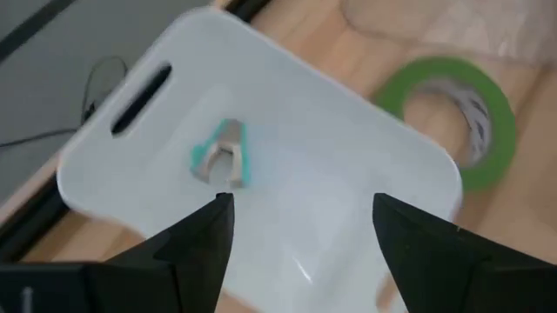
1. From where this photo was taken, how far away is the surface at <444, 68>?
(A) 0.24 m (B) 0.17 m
A
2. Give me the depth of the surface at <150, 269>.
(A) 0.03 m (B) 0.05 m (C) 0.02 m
B
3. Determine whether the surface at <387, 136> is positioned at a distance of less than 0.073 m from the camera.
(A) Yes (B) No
B
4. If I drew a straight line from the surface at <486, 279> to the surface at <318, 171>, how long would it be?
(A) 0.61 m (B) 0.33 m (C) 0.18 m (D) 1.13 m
C
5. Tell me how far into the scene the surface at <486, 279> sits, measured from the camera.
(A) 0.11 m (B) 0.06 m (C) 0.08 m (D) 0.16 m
B
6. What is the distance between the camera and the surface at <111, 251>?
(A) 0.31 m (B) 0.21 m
B
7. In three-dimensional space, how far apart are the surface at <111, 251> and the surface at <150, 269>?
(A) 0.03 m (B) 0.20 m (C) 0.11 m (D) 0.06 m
B
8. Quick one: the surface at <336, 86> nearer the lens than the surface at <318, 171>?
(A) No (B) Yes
B
